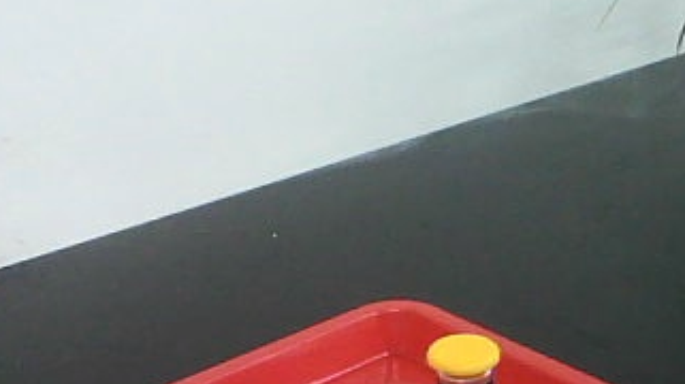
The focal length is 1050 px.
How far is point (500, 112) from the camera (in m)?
1.241
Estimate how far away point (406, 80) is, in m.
1.154
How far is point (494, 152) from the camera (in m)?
1.103
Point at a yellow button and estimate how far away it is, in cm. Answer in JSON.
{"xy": [464, 355], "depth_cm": 55.1}
